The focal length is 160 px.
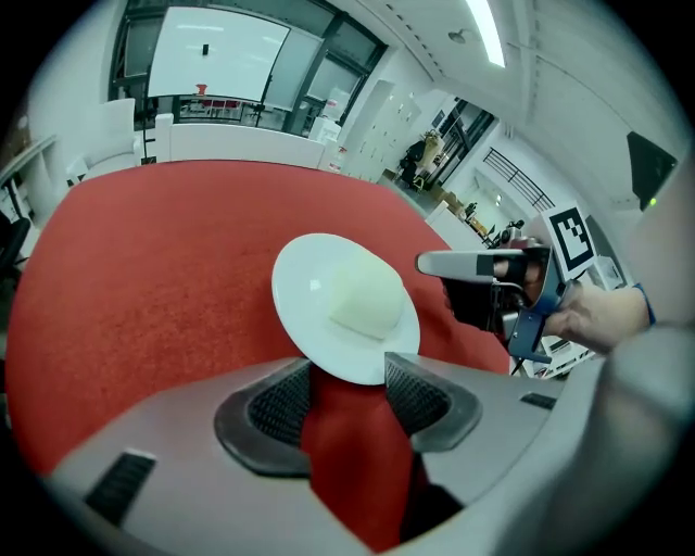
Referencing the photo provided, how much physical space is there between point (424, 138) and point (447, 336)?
444.8 centimetres

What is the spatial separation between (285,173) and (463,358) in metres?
0.43

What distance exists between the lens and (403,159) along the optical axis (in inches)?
124.44

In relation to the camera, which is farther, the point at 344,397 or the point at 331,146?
the point at 331,146

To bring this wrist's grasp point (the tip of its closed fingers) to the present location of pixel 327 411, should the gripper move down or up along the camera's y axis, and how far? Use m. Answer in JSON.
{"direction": "down", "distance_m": 0.036}

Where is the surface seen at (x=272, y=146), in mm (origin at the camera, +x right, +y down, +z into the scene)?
(-144, -264, 263)

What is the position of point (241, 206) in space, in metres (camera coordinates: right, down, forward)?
(-0.125, -0.087, 0.174)

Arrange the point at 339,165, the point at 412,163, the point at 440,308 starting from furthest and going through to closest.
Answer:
1. the point at 412,163
2. the point at 339,165
3. the point at 440,308

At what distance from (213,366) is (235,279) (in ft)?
0.23

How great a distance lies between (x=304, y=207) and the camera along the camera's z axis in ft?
0.75

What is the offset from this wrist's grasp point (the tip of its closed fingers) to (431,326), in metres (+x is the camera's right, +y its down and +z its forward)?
(0.104, 0.009, 0.083)

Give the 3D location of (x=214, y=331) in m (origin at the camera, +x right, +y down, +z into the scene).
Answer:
(-0.087, 0.036, 0.092)

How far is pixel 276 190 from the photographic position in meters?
0.23

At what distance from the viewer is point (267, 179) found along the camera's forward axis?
0.780 feet

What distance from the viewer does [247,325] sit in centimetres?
10.5

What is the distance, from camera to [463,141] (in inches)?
155.04

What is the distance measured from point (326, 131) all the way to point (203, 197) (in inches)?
98.79

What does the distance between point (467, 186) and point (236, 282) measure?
26.396 ft

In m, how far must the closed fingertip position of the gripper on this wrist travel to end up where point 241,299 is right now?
0.09

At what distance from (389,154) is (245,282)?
3528 millimetres

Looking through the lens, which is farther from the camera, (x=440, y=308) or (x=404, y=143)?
(x=404, y=143)

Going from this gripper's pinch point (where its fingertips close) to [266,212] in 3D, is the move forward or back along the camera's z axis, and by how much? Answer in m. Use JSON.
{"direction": "forward", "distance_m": 0.079}

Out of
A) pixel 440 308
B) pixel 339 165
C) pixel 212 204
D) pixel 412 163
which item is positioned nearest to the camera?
pixel 212 204

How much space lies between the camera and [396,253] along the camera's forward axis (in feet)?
0.87

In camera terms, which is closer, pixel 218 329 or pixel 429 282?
pixel 218 329

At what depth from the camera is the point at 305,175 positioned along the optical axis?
1.016ft

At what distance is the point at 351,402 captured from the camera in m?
0.10
